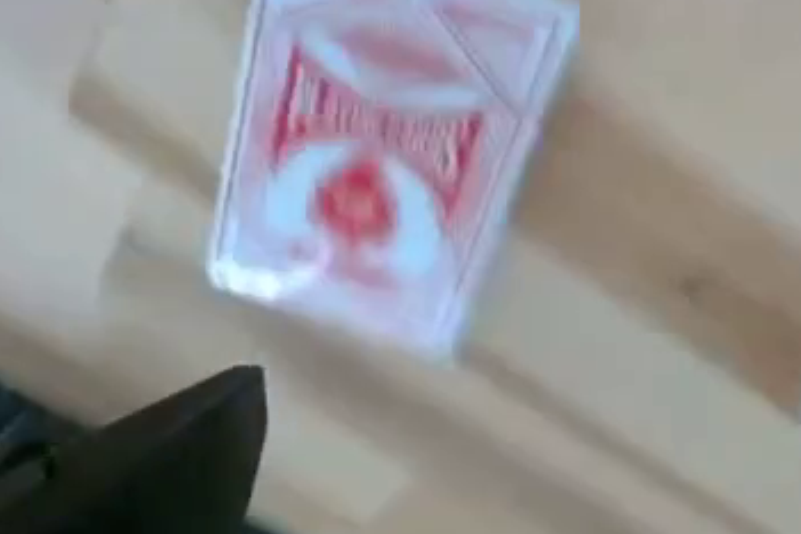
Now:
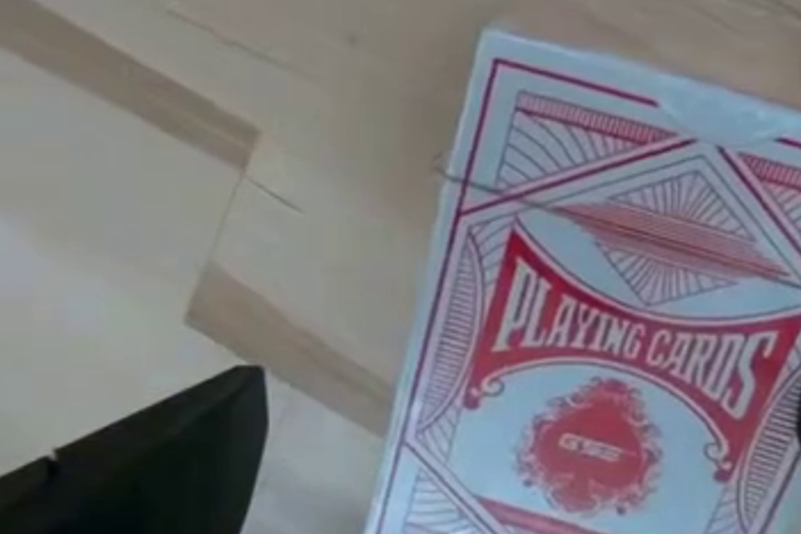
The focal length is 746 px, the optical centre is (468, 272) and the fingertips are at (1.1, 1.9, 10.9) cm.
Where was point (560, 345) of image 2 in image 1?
[330, 129]
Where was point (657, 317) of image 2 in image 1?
[392, 110]
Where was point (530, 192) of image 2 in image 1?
[305, 17]
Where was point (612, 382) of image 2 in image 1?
[367, 155]
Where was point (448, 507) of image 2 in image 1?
[261, 249]
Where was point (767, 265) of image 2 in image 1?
[457, 74]
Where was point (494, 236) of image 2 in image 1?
[283, 48]
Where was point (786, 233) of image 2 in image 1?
[466, 52]
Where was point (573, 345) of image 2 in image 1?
[339, 129]
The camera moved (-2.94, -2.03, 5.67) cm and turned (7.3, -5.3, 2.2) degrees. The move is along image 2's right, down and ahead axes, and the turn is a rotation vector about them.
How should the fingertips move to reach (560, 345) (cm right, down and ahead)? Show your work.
In image 1: (330, 129)
Lens distortion: small
Without the rotation = (330, 129) rotated by (-7.3, 5.3, -2.2) degrees = (399, 231)
Shift in x = 399 - 560 = -161 px
Pixels from centre = 399 - 468 = -69 px
Depth = (focal length * move right - pixels from centre * move ahead) / shift = (746 * (-2.94) - (-69) * 5.67) / (-161) = (-2193.24 - (-391.23)) / (-161) = -1802.01 / (-161) = 11.2 cm
Right of the camera = (x - centre x) * depth / focal length = (560 - 468) * 11.2 / 746 = 1.4 cm
Down from the camera = (y - centre y) * depth / focal length = (345 - 272) * 11.2 / 746 = 1.1 cm
From the fingertips = (right, down, depth) - fingertips = (1.4, 1.1, 11.2) - (1.1, 1.9, 10.9) = (0.3, -0.8, 0.3) cm
Would closing now pinch that exact spot? maybe
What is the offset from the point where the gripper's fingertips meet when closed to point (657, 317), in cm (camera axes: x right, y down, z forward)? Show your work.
In image 1: (392, 110)
Lens distortion: small
Without the rotation = (392, 110) rotated by (-7.3, 5.3, -2.2) degrees = (458, 210)
Shift in x = 458 - 657 = -199 px
Pixels from centre = 458 - 468 = -10 px
Depth = (focal length * move right - pixels from centre * move ahead) / shift = (746 * (-2.94) - (-10) * 5.67) / (-199) = (-2193.24 - (-56.7)) / (-199) = -2136.54 / (-199) = 10.7 cm
Right of the camera = (x - centre x) * depth / focal length = (657 - 468) * 10.7 / 746 = 2.7 cm
Down from the camera = (y - centre y) * depth / focal length = (317 - 272) * 10.7 / 746 = 0.6 cm
From the fingertips = (right, down, depth) - fingertips = (2.7, 0.6, 10.7) - (1.1, 1.9, 10.9) = (1.6, -1.3, -0.2) cm
Would closing now pinch that exact spot? maybe
